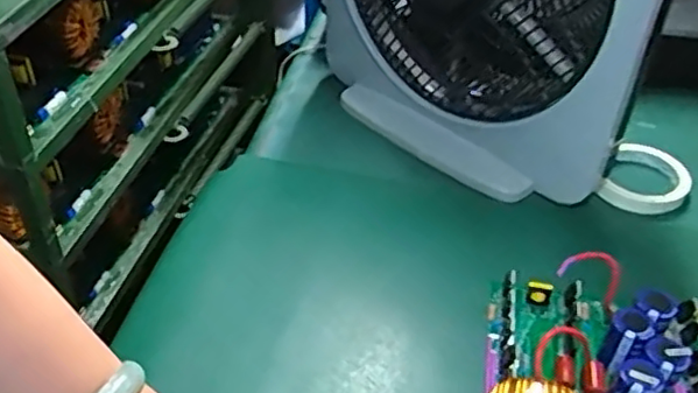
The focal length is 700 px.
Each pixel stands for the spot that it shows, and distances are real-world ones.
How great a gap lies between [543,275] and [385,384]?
7.65 inches

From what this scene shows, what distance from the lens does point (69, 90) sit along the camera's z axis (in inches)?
25.51

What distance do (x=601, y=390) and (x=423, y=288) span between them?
179 millimetres

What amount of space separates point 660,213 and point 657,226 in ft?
0.05

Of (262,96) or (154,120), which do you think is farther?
(262,96)

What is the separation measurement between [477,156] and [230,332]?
0.34 metres

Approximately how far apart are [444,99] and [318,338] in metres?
0.32

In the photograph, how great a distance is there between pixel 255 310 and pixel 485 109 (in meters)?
0.33

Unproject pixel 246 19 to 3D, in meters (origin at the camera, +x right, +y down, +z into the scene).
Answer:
(-0.153, -0.260, 1.034)

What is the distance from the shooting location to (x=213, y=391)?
534mm

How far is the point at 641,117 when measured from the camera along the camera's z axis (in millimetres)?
872

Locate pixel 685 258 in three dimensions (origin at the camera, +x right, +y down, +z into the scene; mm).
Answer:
(316, 60, 701)

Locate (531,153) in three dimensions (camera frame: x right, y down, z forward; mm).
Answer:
(182, -43, 737)

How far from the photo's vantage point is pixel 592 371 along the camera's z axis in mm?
551

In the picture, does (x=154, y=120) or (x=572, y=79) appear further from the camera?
(x=154, y=120)

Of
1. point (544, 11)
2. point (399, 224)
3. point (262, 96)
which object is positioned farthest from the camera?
point (262, 96)

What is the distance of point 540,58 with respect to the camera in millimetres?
684

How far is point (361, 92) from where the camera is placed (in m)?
0.85

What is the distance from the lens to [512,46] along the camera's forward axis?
0.69m

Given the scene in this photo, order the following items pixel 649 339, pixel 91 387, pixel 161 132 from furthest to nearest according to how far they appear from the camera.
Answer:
pixel 161 132
pixel 649 339
pixel 91 387

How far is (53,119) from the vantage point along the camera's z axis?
624 millimetres

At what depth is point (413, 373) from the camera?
0.58 metres

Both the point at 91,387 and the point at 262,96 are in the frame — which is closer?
the point at 91,387
